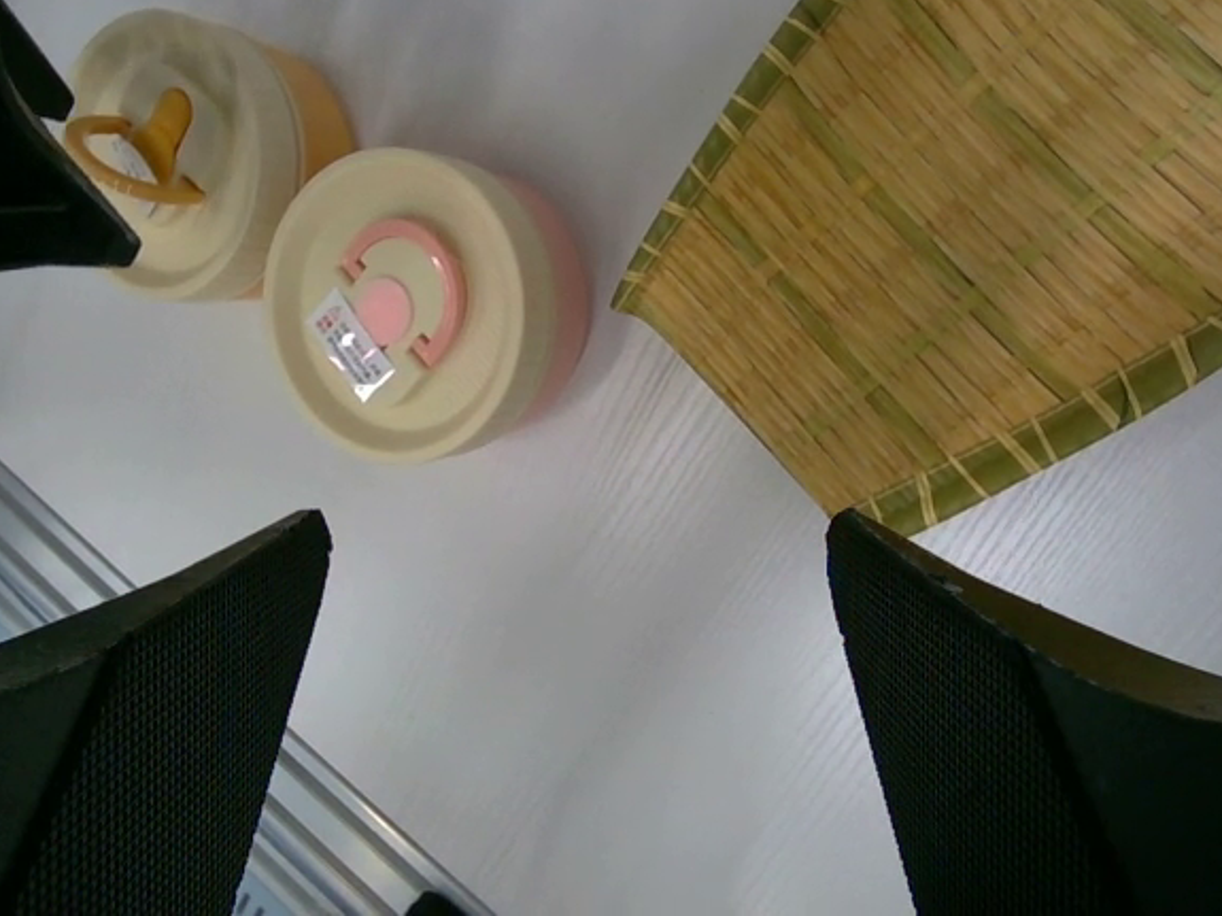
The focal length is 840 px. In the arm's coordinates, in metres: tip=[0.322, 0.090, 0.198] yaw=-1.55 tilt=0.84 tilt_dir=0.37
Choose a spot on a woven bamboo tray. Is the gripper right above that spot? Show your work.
Woven bamboo tray: pixel (963, 234)
Spot straight below the gripper: (739, 427)
Error right in the image ≈ 0.072 m
Error up in the image ≈ 0.068 m
Image right, in the arm's axes = (cos(yaw), sin(yaw)) = (cos(-1.55), sin(-1.55)) = (0.021, -1.000)
Image up, in the arm's axes = (-sin(yaw), cos(yaw)) = (1.000, 0.021)
Move = error right * image right + error up * image up = 0.072 * (0.021, -1.000) + 0.068 * (1.000, 0.021) = (0.070, -0.071) m
Target = tip + move = (0.322, 0.090) + (0.070, -0.071) = (0.392, 0.019) m
Distance to move = sqrt(0.070^2 + (-0.071)^2) = 0.100 m
Lined up (within 0.02 m)? 0.100 >= 0.02, so no
